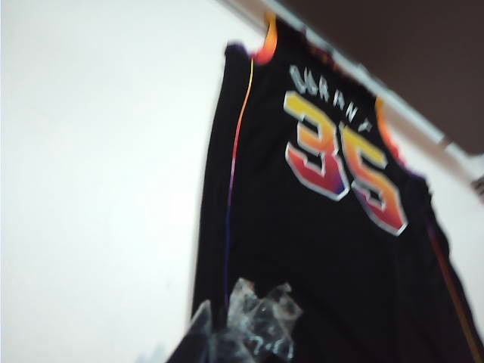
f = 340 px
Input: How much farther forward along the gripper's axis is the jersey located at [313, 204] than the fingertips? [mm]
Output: 254 millimeters along the approach axis.
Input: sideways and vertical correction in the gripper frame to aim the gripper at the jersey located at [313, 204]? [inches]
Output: The gripper should go 3 inches right and 5 inches down.
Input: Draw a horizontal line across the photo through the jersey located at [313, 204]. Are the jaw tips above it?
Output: No.
